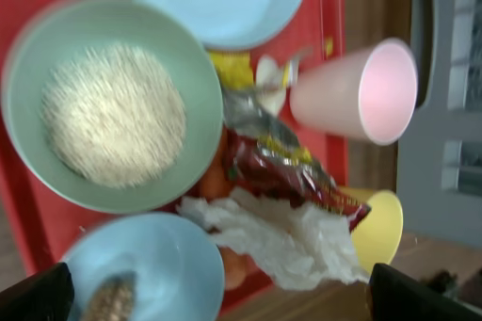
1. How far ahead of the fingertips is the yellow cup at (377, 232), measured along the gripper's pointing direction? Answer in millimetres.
158 mm
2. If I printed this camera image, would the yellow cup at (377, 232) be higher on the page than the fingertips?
yes
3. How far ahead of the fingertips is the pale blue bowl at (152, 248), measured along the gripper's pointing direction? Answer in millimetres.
114 mm
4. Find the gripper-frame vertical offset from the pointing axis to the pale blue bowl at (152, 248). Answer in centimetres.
down 9 cm
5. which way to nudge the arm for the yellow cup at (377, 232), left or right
right
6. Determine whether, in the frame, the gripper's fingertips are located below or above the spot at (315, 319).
above
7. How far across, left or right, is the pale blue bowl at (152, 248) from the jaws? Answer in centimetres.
left 5 cm
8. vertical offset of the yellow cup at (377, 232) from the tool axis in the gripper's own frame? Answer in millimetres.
down 103 mm
